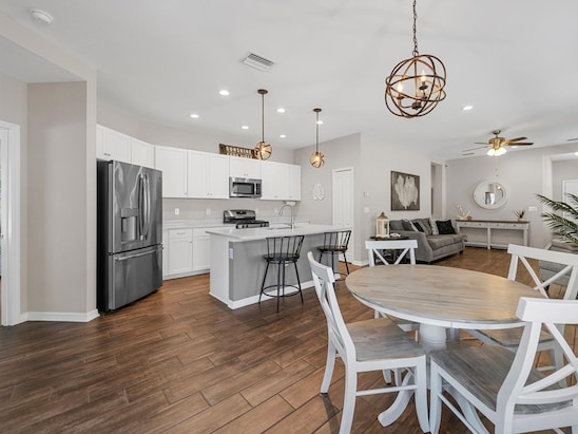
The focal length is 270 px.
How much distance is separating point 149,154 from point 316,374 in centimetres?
416

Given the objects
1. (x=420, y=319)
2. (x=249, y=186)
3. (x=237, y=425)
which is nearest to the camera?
(x=420, y=319)

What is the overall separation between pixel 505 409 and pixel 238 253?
9.31ft

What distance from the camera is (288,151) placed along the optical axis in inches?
270

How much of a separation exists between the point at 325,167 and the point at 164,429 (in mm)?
5330

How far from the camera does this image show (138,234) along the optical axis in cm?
355

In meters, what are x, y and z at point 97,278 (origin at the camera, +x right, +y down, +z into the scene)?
(-2.18, 0.70, 3.27)

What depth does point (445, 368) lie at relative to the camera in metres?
1.27

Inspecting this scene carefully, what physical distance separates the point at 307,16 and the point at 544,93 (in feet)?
11.4

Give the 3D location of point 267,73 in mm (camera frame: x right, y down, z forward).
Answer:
(-233, -1636, 3075)

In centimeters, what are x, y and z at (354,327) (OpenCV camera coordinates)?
(43, 71, 171)

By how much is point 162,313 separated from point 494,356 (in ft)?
10.3

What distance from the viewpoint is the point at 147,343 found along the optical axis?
252 cm

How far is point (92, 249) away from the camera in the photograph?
3.09 meters

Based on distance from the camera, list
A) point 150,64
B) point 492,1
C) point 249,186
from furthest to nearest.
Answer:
point 249,186 > point 150,64 > point 492,1

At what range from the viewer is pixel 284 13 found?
2.12 metres

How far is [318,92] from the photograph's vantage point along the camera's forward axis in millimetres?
3540

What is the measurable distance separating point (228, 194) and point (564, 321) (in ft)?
17.2

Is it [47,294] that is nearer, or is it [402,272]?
[402,272]

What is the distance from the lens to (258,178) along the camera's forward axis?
19.6ft

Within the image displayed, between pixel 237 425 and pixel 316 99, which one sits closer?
pixel 237 425

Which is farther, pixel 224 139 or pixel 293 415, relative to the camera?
pixel 224 139

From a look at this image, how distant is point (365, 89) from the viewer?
3.41m
